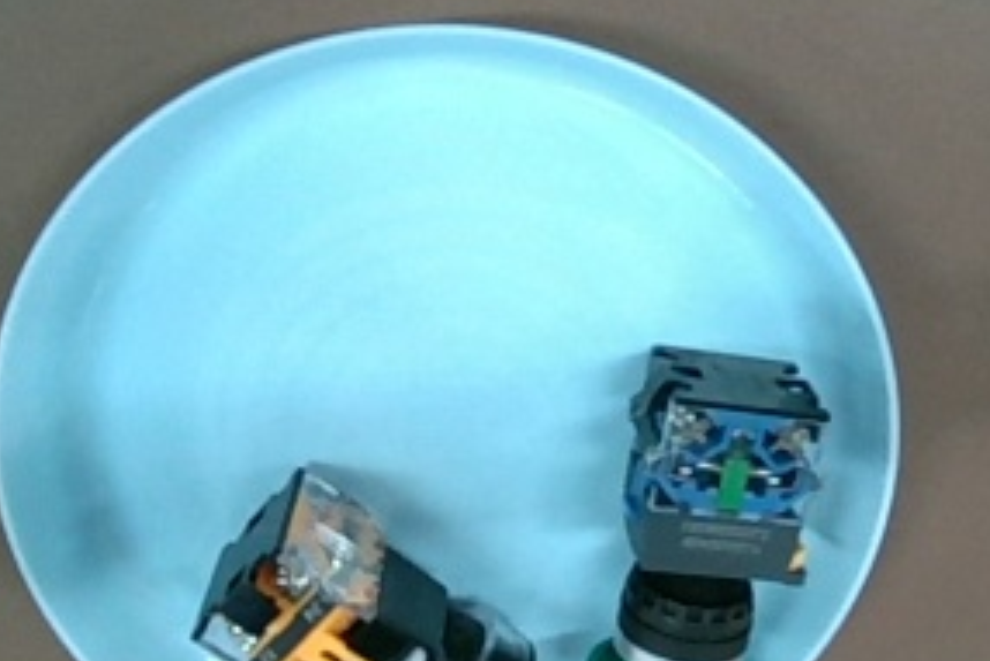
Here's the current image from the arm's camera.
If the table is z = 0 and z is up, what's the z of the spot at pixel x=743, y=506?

3.0 cm.

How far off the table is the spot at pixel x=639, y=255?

0.0 cm.

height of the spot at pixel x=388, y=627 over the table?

3.6 cm.

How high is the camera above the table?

26.5 cm.

